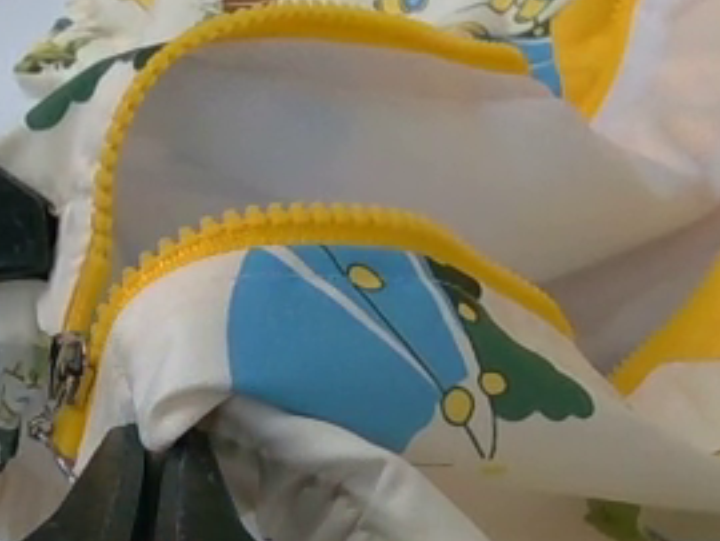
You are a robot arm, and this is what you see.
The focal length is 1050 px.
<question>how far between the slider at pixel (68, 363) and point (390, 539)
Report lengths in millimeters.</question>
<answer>Estimated: 65mm.</answer>
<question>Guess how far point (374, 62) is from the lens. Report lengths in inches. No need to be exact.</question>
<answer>Estimated at 8in.</answer>
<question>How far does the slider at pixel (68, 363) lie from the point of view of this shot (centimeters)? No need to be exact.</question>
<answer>17cm, roughly.</answer>
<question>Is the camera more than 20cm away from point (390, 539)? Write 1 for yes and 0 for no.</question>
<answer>0</answer>
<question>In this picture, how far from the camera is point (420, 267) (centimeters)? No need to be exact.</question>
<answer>Its depth is about 16cm.</answer>
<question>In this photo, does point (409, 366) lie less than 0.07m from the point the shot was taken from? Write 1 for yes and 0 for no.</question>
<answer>0</answer>
